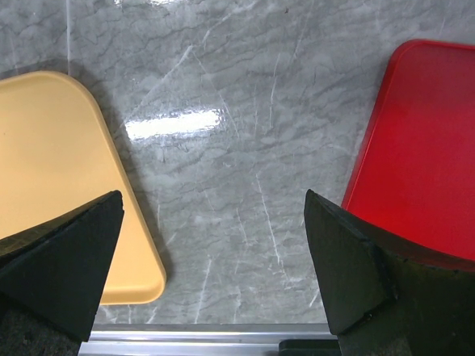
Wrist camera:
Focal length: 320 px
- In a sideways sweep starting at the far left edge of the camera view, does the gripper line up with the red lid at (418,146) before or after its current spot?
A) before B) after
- B) after
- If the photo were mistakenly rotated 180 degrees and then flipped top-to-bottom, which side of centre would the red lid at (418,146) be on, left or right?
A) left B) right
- A) left
